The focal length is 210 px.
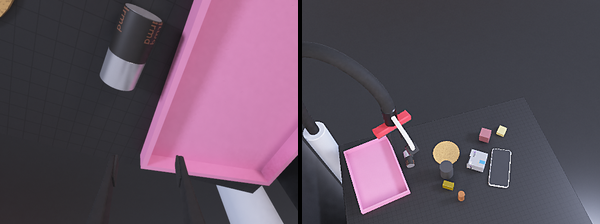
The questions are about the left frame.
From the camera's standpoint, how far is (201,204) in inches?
66.38

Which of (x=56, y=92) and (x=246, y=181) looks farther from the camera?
(x=246, y=181)

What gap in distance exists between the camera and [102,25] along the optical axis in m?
0.180

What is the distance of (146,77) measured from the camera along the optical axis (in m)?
0.210

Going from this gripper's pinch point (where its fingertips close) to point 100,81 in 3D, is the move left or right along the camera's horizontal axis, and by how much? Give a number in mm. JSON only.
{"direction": "left", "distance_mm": 46}

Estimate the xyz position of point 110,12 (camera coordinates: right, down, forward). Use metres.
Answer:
(-0.032, -0.081, 0.175)

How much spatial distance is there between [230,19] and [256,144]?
0.162 metres

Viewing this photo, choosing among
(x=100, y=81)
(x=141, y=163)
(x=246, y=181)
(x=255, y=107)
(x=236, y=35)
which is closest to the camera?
(x=236, y=35)

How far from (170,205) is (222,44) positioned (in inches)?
65.88

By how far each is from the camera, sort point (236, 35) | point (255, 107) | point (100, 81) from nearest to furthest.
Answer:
point (236, 35) < point (100, 81) < point (255, 107)

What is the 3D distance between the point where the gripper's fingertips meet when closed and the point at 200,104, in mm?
114

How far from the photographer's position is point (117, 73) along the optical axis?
171 mm

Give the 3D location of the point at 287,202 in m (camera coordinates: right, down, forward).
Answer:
(1.125, 0.731, 1.735)

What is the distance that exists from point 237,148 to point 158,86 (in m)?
0.137

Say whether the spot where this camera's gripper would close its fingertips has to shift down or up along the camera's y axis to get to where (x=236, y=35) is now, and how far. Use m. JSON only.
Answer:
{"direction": "up", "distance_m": 0.098}

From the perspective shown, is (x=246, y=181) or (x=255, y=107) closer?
(x=255, y=107)

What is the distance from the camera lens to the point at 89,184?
146.1 cm

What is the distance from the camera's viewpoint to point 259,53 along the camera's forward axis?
7.83 inches

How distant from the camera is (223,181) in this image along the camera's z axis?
31.4 centimetres

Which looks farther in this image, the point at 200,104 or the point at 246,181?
the point at 246,181

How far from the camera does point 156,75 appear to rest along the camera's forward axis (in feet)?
0.687

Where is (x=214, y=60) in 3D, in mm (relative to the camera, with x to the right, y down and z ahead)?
(62, -48, 201)

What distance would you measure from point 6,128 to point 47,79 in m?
0.083

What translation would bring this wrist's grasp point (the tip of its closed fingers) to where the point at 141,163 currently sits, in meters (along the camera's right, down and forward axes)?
(-0.008, 0.030, 0.119)

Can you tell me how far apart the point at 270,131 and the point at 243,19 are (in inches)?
5.61

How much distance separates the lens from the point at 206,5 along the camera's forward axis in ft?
0.511

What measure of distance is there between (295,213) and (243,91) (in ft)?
7.153
